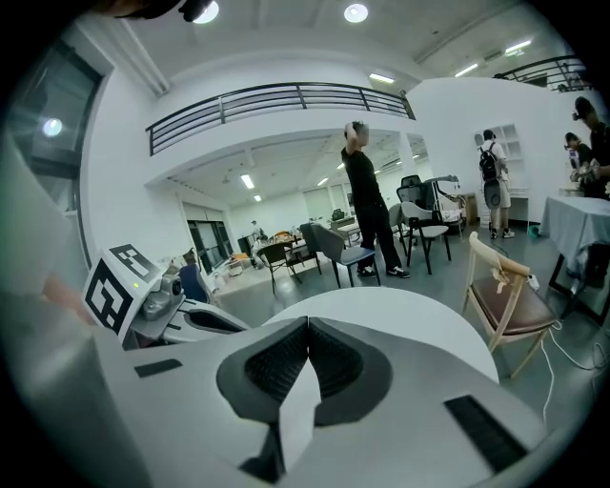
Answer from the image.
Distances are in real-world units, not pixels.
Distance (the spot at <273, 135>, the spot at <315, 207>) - 382 cm
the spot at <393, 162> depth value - 503 cm
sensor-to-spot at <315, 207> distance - 582 cm
